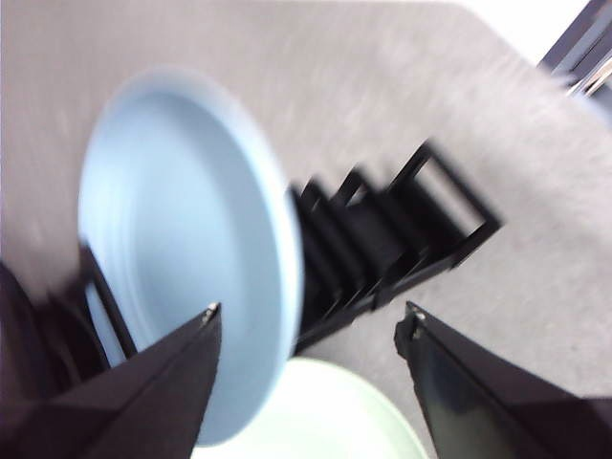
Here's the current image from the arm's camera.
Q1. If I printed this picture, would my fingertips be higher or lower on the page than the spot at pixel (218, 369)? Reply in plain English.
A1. In the picture, the fingertips appear higher than the spot at pixel (218, 369).

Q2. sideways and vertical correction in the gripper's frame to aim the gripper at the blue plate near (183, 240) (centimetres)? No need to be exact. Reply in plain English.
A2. To line the gripper up with the blue plate near (183, 240) in its own frame, it should move 8 centimetres to the left and 3 centimetres down.

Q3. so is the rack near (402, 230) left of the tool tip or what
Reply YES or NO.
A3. NO

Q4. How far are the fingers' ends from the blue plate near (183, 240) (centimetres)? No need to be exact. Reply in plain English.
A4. The blue plate near (183, 240) sits 17 centimetres from the gripper's fingertips.

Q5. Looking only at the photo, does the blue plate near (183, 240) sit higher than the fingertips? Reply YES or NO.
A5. YES.

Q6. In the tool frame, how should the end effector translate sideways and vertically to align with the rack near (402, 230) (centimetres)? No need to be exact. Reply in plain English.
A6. The alignment correction needed for the rack near (402, 230) in the tool frame is 8 centimetres to the right and 6 centimetres down.

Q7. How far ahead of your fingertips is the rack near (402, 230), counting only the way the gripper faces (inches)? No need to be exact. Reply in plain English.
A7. The rack near (402, 230) lies ahead of the gripper tips, along the gripper axis, by 10 inches.

